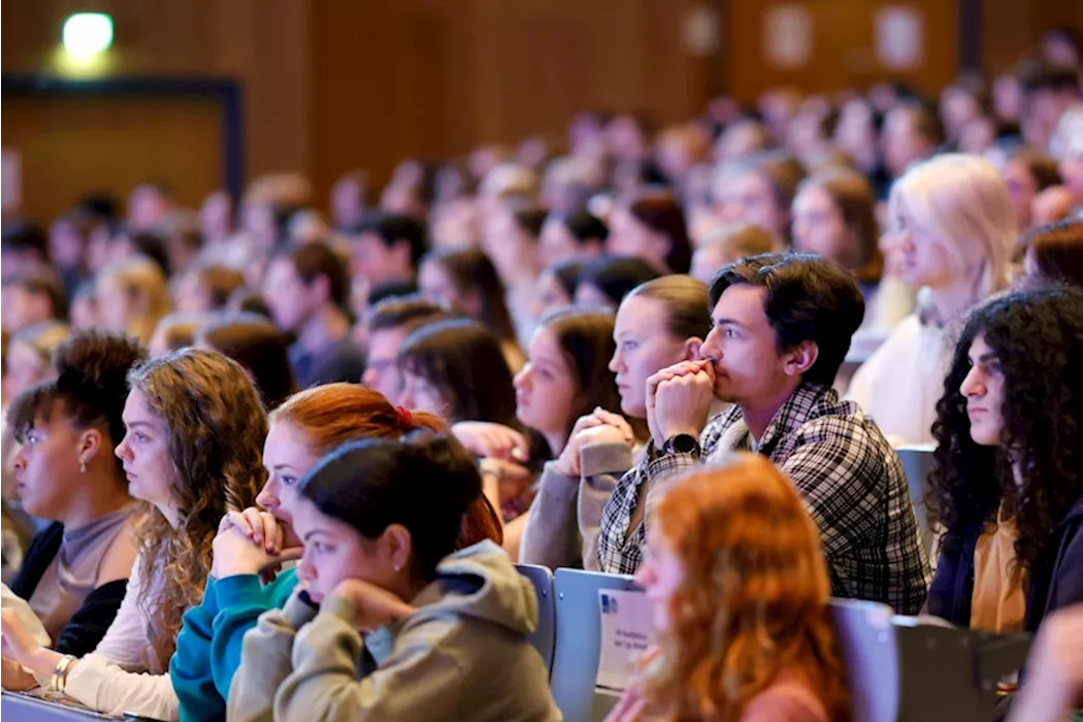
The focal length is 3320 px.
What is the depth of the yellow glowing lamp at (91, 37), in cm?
2122.7
